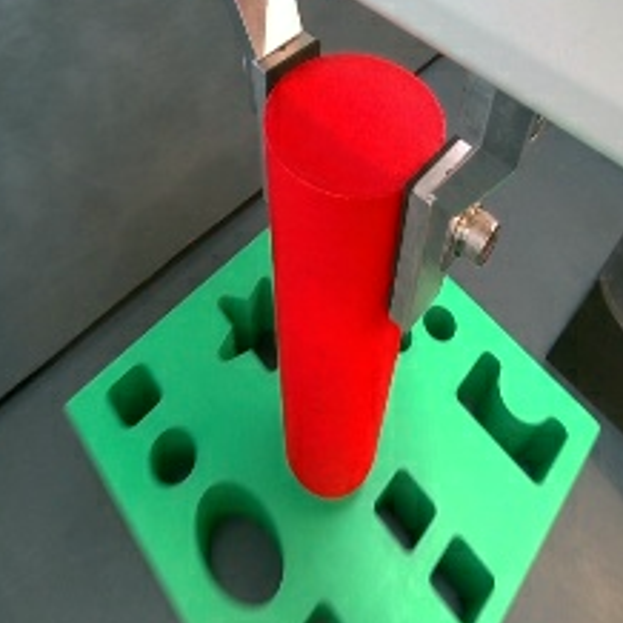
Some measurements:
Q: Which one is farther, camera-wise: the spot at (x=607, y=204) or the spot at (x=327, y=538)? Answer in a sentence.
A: Of the spot at (x=607, y=204) and the spot at (x=327, y=538), the one farther from the camera is the spot at (x=607, y=204).
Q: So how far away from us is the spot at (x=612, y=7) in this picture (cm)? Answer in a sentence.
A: The distance between the lens and the spot at (x=612, y=7) is 5.8 cm.
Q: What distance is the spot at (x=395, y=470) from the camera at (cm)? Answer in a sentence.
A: The estimated depth of the spot at (x=395, y=470) from the camera is 25.0 cm.
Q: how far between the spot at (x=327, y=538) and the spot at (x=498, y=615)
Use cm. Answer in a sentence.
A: The segment joining the spot at (x=327, y=538) and the spot at (x=498, y=615) has a length of 9.0 cm.
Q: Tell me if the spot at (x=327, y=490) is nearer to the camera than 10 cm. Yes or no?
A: No
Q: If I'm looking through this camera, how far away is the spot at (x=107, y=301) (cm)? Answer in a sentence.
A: Measured from the camera, the spot at (x=107, y=301) is 33.4 cm away.
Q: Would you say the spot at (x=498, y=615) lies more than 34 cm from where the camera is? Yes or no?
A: No
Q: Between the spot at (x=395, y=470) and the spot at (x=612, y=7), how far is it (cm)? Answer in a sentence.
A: distance from the spot at (x=612, y=7) to the spot at (x=395, y=470) is roughly 21.5 cm
